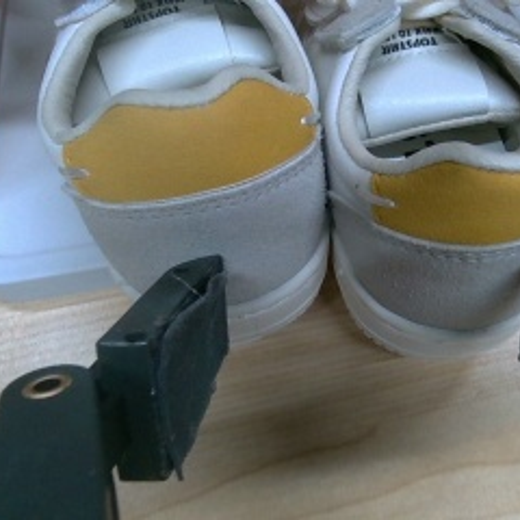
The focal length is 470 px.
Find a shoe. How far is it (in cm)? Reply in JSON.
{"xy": [180, 122], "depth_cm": 7.4}
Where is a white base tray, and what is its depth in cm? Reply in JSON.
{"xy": [18, 245], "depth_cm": 14.8}
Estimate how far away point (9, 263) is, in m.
0.144
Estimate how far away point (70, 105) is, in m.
0.085
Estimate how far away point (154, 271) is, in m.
0.094
